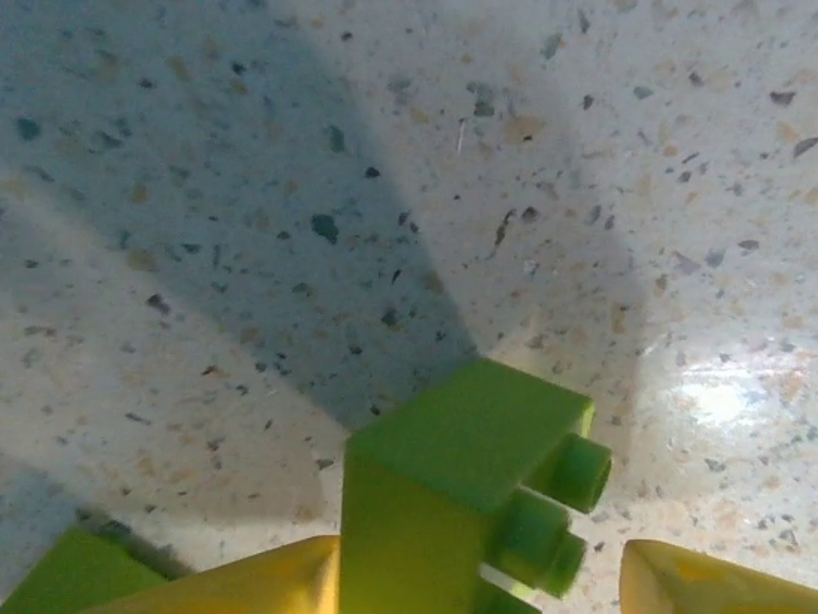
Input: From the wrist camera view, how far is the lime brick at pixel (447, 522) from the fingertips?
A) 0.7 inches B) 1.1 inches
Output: B
